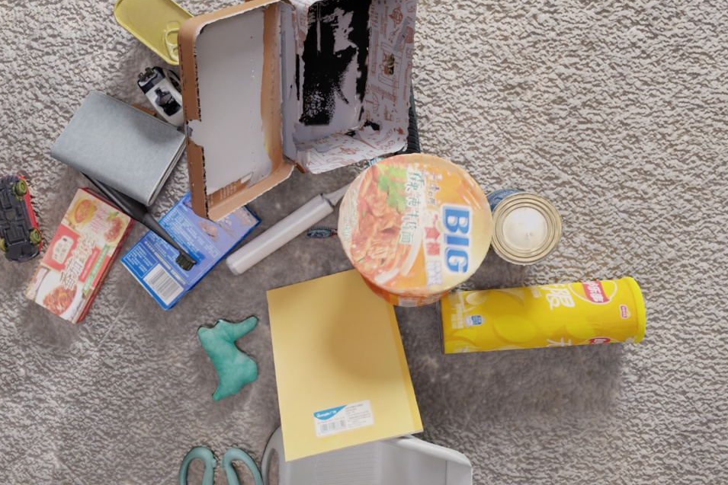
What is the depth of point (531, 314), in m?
0.737
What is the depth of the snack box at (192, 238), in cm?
83.2
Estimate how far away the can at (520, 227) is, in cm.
74.8
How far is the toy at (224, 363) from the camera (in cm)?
83.5
